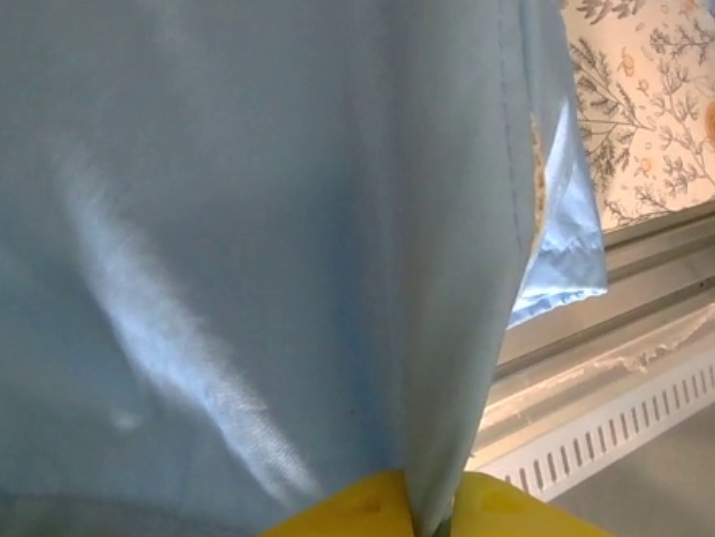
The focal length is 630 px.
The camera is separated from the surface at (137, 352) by 0.218 m.
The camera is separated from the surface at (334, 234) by 0.221 m.
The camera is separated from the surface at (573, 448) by 0.368 m.
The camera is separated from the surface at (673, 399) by 0.410 m.
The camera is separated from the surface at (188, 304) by 0.224 m.
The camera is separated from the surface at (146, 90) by 0.222 m.
